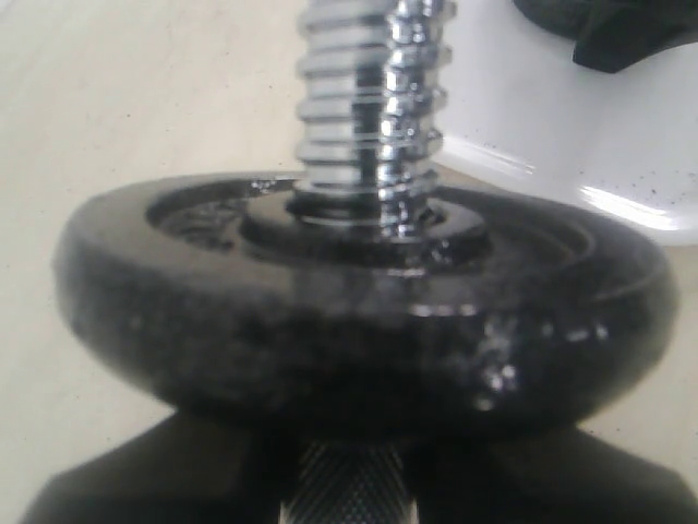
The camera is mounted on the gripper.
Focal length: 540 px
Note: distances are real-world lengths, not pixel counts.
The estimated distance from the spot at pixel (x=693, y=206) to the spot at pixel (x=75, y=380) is 0.304 m.
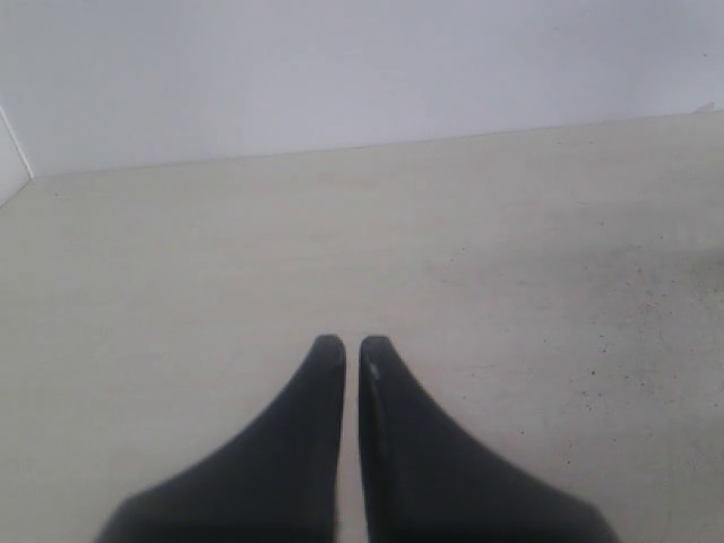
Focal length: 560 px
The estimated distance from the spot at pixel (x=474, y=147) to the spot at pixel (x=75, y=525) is 0.504 m.
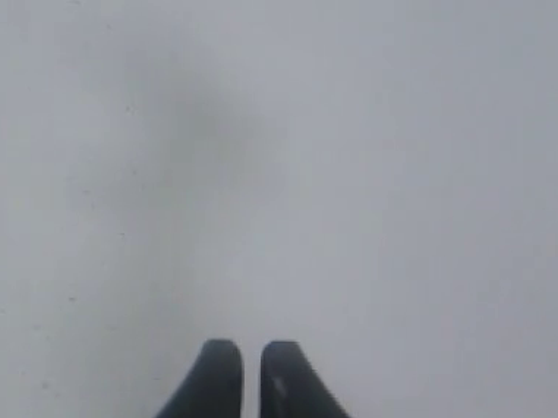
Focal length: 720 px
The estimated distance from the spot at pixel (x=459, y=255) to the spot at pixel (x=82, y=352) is 0.340 m.
